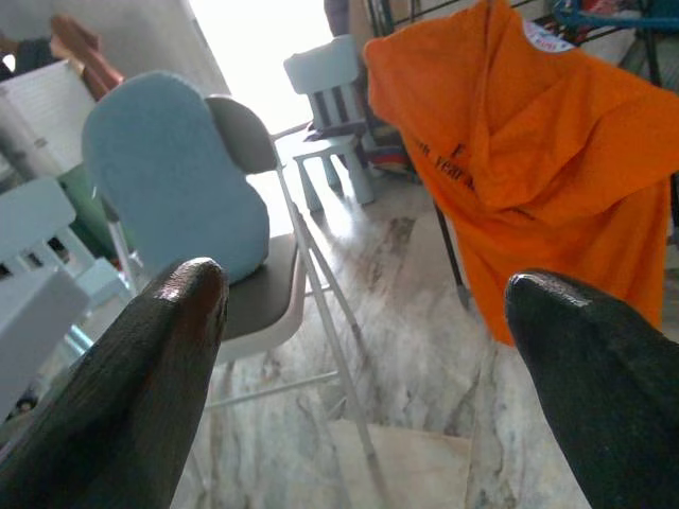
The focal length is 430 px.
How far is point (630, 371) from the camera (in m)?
0.06
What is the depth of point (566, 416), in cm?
8.1
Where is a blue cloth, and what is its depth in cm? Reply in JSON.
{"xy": [156, 158], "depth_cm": 86.0}
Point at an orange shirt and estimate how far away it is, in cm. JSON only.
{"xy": [545, 148], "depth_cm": 53.1}
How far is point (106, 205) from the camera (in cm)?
92.5
